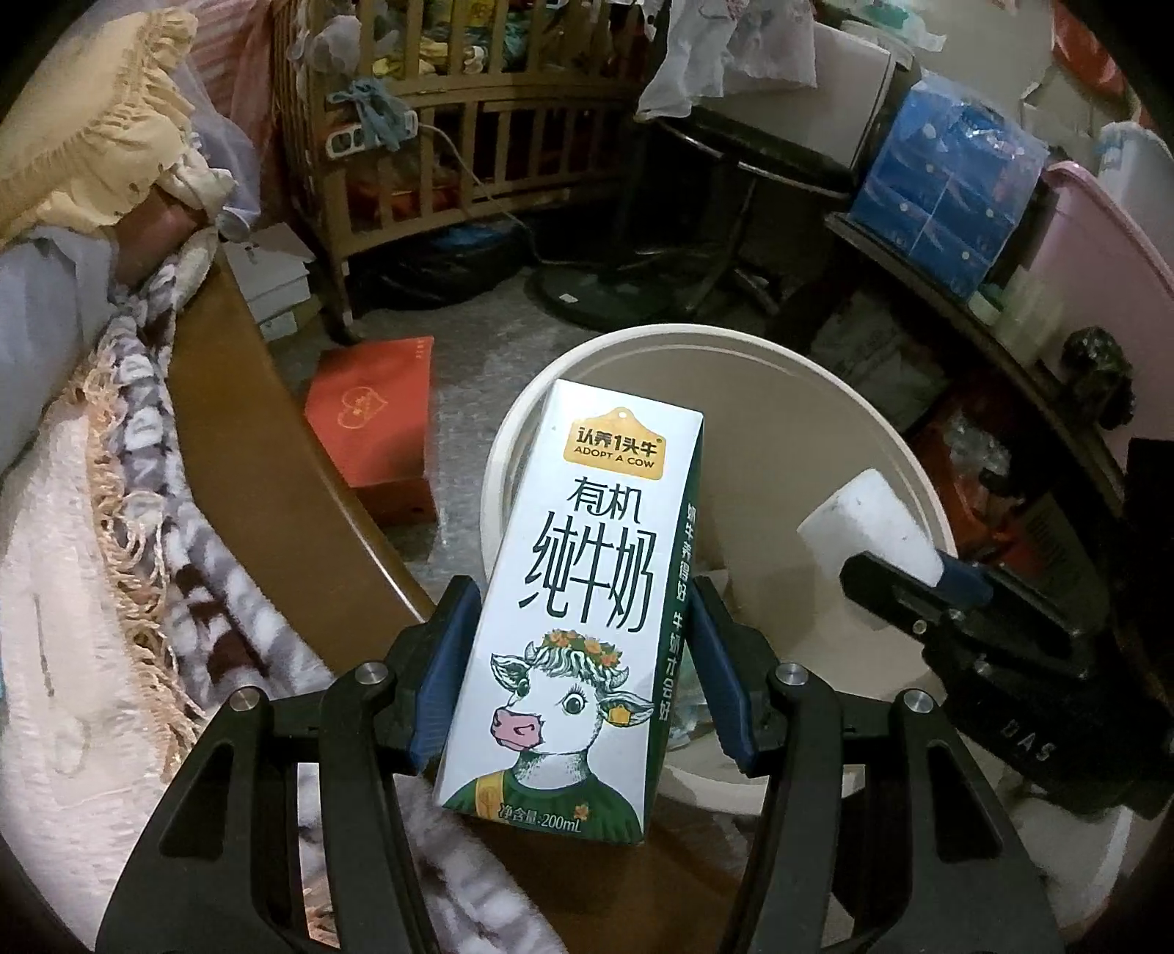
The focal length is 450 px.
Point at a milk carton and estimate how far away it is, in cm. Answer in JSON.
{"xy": [579, 609], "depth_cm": 9.8}
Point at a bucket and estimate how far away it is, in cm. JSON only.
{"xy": [866, 410], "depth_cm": 25.2}
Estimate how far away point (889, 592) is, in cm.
12.8
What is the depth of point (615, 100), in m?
0.804
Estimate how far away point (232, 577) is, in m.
0.122
